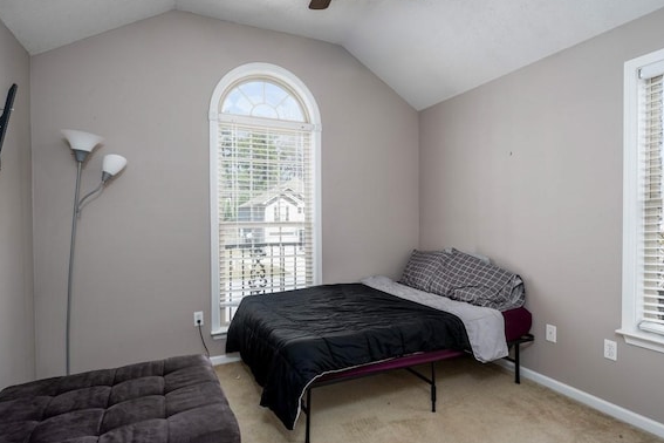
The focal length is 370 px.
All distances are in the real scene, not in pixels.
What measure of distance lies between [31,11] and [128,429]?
2.38m

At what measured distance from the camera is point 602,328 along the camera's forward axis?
7.86 ft

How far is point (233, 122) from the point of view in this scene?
3.22 m

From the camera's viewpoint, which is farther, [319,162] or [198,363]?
[319,162]

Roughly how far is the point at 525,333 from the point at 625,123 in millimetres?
1585

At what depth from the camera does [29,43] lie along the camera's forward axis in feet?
8.08

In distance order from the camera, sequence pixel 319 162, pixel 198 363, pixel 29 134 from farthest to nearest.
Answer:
pixel 319 162, pixel 29 134, pixel 198 363

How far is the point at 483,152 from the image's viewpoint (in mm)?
3280

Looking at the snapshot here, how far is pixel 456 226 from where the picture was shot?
3582 mm

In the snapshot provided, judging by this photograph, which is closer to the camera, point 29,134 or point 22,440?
point 22,440

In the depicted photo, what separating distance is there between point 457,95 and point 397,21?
3.03 feet

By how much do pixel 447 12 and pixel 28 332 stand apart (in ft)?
12.2

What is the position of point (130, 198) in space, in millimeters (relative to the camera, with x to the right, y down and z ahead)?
(-1563, -177, 2867)

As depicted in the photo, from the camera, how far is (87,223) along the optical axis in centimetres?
274

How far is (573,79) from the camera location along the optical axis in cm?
257

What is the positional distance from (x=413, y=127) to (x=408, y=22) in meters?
1.22

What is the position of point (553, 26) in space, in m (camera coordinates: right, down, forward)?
(1.50, -1.32, 2.50)

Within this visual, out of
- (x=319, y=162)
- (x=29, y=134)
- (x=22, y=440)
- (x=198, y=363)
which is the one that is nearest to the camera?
(x=22, y=440)

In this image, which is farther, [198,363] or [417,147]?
[417,147]

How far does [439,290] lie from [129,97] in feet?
9.72

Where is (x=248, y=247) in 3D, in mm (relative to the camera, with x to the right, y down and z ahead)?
(-756, 240, 3354)

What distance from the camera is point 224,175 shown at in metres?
3.23

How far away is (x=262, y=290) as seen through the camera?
340 cm
